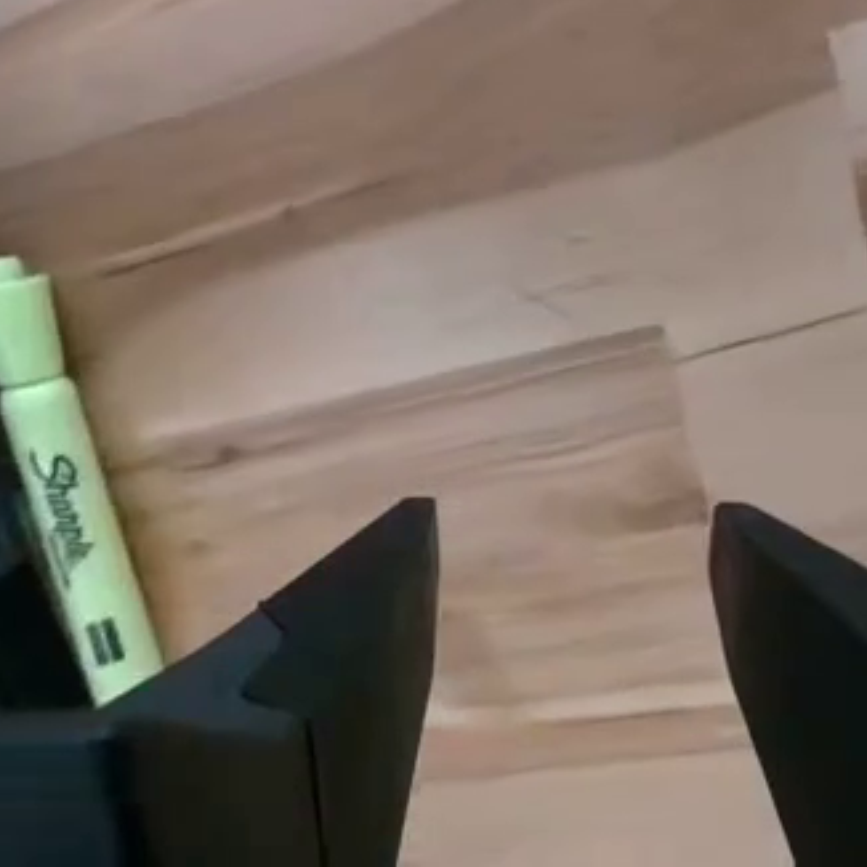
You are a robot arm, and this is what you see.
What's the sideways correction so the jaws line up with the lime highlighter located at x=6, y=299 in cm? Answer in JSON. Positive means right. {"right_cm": -12.6}
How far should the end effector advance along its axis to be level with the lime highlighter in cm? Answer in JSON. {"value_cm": 9.4}
